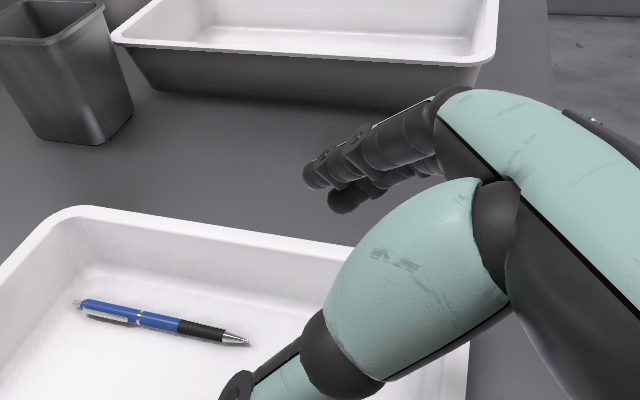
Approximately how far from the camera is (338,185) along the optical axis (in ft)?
0.563

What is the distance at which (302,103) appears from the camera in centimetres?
55.2

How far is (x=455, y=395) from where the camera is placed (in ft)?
0.828

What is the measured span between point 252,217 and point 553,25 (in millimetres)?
2211

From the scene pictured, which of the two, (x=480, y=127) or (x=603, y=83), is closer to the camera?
(x=480, y=127)

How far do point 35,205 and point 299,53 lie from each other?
11.45 inches

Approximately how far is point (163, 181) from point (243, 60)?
154 millimetres

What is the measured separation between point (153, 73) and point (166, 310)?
0.323 m

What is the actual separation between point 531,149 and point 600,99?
6.419 feet

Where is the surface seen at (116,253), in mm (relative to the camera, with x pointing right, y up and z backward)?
(-158, -42, -385)

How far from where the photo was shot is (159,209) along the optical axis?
1.473 ft

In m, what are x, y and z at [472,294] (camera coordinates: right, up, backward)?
(0.023, -0.014, -0.076)

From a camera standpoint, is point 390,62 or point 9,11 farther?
point 9,11

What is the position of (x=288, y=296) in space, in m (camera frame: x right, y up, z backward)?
(-0.022, -0.069, -0.353)

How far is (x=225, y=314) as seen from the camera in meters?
0.354

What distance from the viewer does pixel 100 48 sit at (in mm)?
498

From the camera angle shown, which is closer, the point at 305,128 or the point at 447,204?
the point at 447,204

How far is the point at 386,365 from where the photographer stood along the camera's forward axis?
0.086 m

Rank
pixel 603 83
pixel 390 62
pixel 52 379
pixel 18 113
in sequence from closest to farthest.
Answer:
1. pixel 52 379
2. pixel 390 62
3. pixel 18 113
4. pixel 603 83

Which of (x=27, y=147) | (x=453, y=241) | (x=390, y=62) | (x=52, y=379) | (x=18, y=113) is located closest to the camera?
(x=453, y=241)

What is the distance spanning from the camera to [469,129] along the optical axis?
0.311 ft

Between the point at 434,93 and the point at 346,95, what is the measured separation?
9.2 cm

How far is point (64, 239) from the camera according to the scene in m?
0.378
